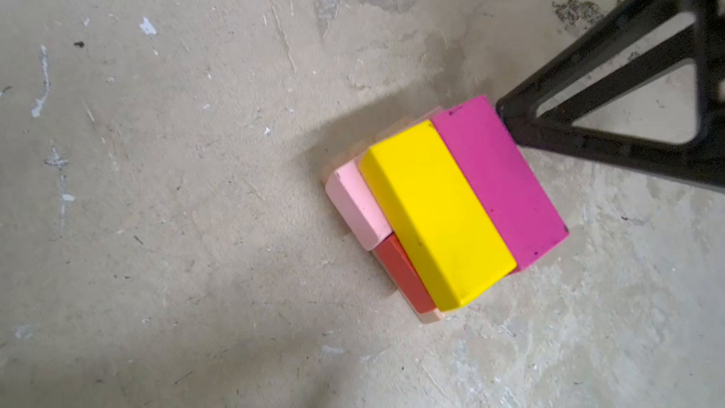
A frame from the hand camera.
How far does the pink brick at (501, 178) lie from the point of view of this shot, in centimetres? 13.7 centimetres
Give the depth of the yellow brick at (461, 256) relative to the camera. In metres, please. 0.123 metres
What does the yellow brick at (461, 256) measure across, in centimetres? 3.1 centimetres
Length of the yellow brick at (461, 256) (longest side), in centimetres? 5.7 centimetres
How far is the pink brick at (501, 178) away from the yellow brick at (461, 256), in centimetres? 3.5 centimetres
